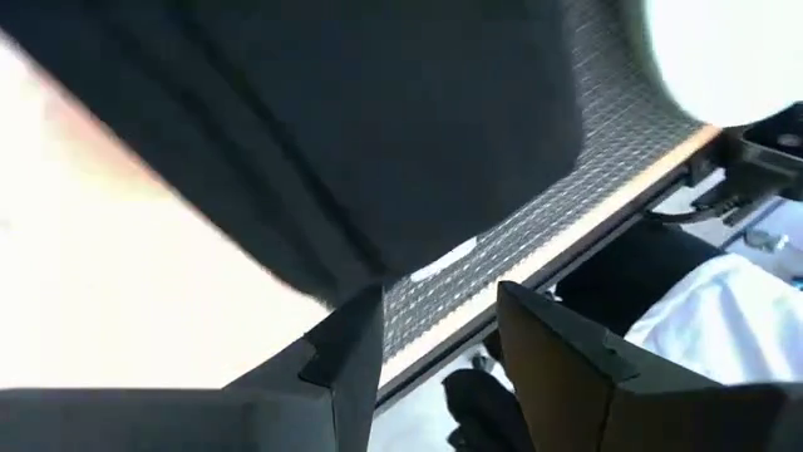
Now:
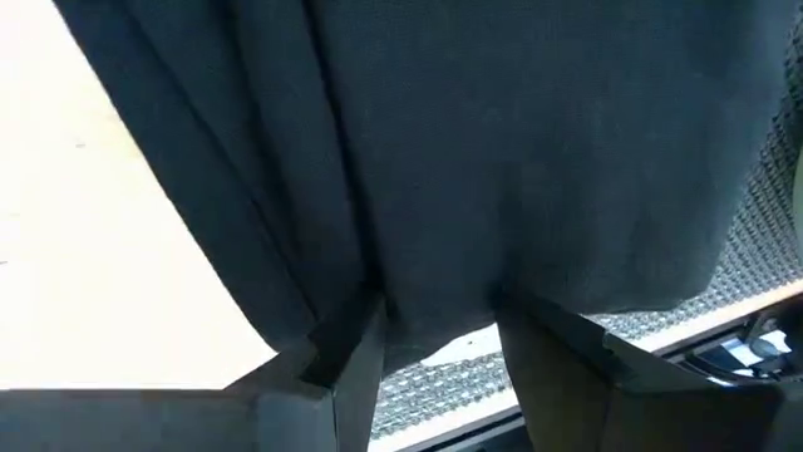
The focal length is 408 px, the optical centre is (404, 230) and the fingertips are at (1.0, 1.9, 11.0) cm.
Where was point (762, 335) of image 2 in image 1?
[707, 176]
